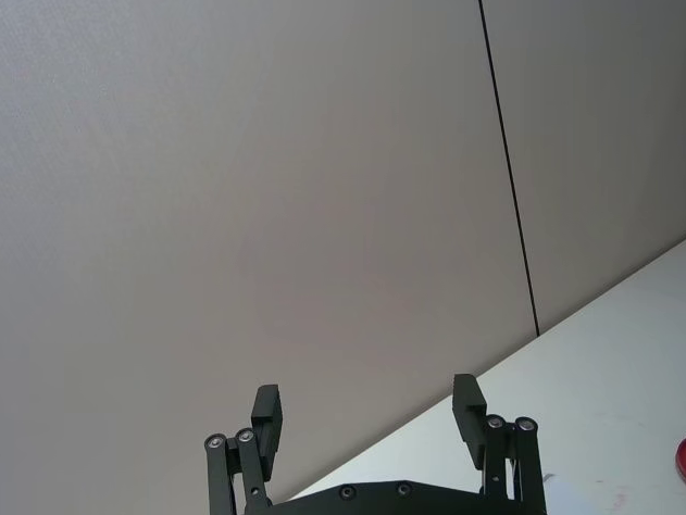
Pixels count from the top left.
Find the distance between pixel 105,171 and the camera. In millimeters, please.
305 mm
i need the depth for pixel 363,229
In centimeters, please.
39.8 cm
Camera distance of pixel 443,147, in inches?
16.5 in
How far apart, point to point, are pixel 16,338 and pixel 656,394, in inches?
20.5 in
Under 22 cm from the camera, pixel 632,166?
no
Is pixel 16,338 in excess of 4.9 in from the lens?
yes
